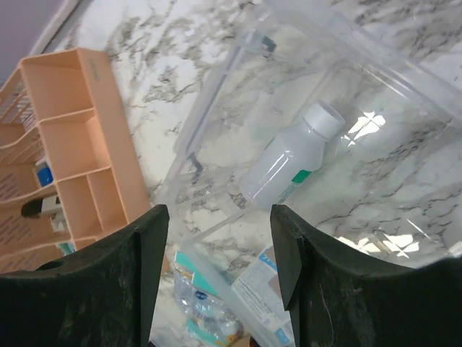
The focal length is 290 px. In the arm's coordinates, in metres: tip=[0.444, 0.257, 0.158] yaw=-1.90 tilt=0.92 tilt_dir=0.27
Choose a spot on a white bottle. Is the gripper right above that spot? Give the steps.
White bottle: at (294, 153)
Where the gripper would land: (297, 180)
Error right in the picture ≈ 0.000 m
Error up in the picture ≈ 0.022 m
Picture right, in the arm's axes = (cos(yaw), sin(yaw)) = (cos(-1.90), sin(-1.90)) = (-0.323, -0.946)
Picture up, in the arm's axes = (-sin(yaw), cos(yaw)) = (0.946, -0.323)
Move = error right · picture right + error up · picture up = 0.000 · (-0.323, -0.946) + 0.022 · (0.946, -0.323) = (0.021, -0.007) m
New position = tip + move = (0.444, 0.257) + (0.021, -0.007) = (0.465, 0.250) m
Length of the move = √(0.021² + (-0.007)²) = 0.022 m
Lined up (within 0.02 m)? 0.022 ≥ 0.02, so no
